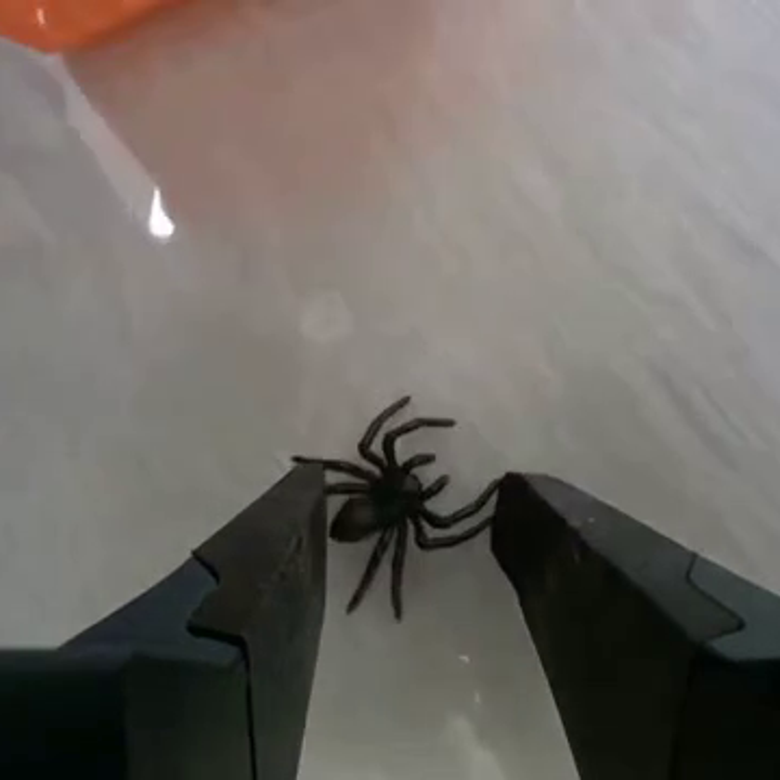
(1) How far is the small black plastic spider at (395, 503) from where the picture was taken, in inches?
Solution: Approx. 4.2 inches
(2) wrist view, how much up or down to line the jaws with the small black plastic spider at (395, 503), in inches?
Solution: Up 0.1 inches
